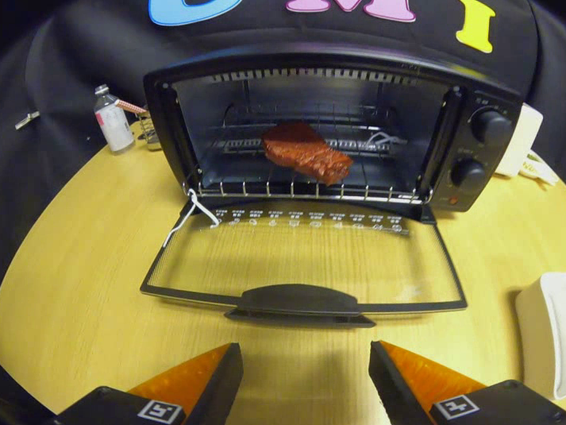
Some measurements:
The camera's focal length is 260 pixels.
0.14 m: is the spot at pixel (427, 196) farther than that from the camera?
yes
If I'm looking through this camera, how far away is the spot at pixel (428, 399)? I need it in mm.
61
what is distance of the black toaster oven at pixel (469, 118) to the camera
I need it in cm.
16.6
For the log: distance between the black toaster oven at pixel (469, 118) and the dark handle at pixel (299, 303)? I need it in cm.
22.4
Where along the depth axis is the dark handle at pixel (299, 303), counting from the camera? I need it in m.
0.175
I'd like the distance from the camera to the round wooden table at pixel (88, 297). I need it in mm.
235
